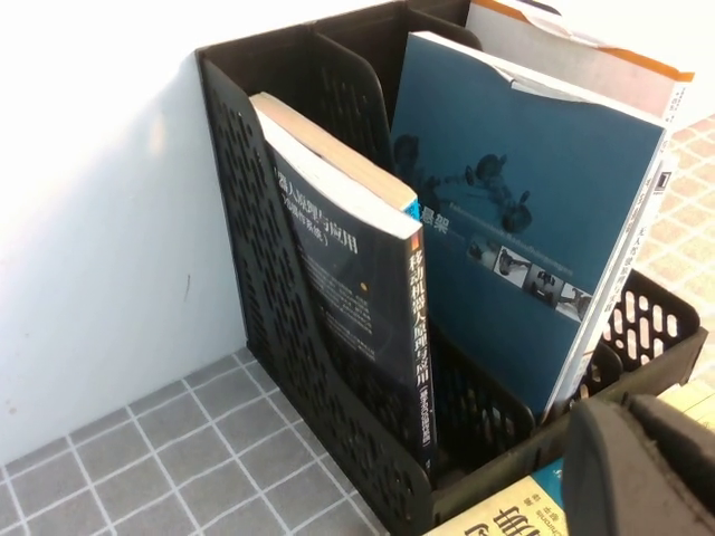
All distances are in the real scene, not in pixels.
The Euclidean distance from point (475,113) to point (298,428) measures 28.1 centimeters.
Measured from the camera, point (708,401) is 51.8 centimeters away.
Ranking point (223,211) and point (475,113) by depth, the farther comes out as point (223,211).
